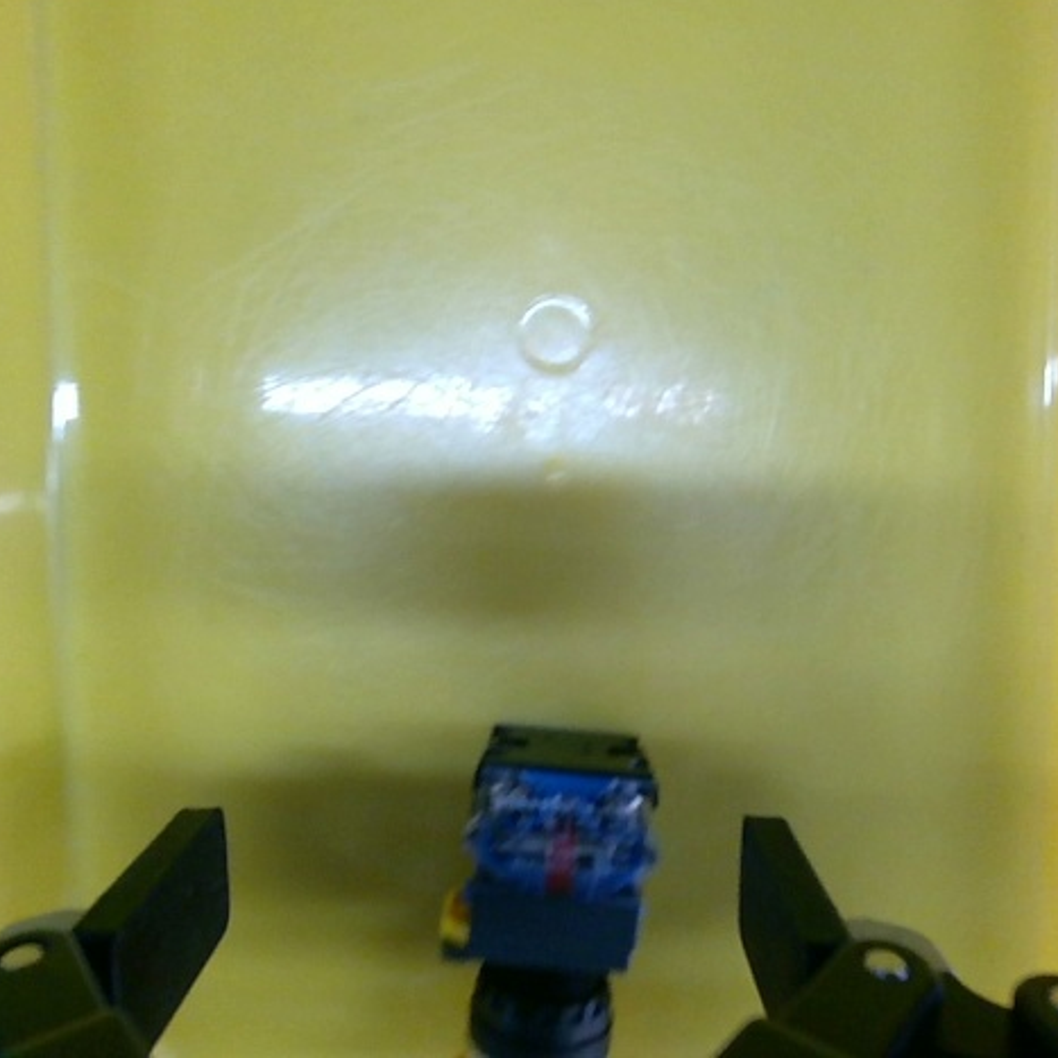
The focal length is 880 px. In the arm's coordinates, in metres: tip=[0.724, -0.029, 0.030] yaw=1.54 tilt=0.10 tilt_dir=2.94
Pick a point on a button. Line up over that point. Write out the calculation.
Button: at (556, 866)
Going straight down, the gripper lands at: (492, 825)
Gap right in the image ≈ 0.012 m
Gap up in the image ≈ -0.008 m
Image right, in the arm's axes = (cos(yaw), sin(yaw)) = (cos(1.54), sin(1.54)) = (0.031, 1.000)
Image up, in the arm's axes = (-sin(yaw), cos(yaw)) = (-1.000, 0.031)
Move = gap right × image right + gap up × image up = 0.012 × (0.031, 1.000) + (-0.008) × (-1.000, 0.031) = (0.008, 0.012) m
Goal = tip + move = (0.724, -0.029) + (0.008, 0.012) = (0.732, -0.017) m
Length of the move = √(0.008² + 0.012²) = 0.014 m
Lined up before moving (within 0.02 m)? 0.014 < 0.02, so yes
